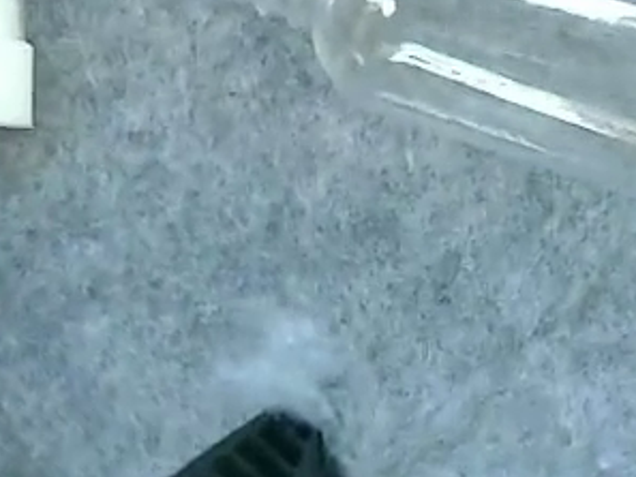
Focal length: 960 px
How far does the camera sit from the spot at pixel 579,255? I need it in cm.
About 20.1 cm from the camera.
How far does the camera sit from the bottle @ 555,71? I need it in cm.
About 19.6 cm from the camera.
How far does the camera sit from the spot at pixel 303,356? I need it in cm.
About 20.9 cm from the camera.
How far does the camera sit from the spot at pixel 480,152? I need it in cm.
About 20.0 cm from the camera.
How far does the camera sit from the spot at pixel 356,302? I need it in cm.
About 20.6 cm from the camera.
